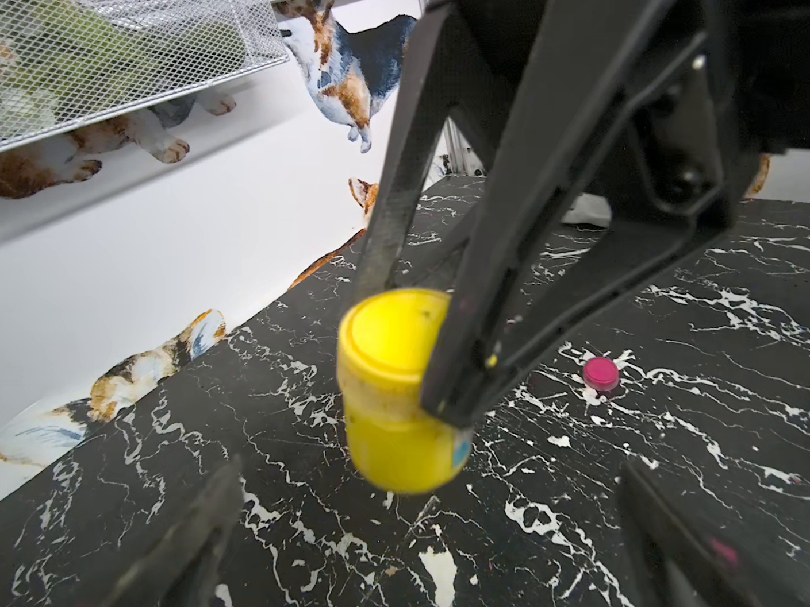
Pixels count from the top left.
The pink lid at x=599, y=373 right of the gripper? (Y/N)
Y

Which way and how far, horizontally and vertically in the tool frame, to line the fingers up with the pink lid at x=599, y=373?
right 170 mm and down 183 mm

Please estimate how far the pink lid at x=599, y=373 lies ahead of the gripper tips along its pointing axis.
241 mm

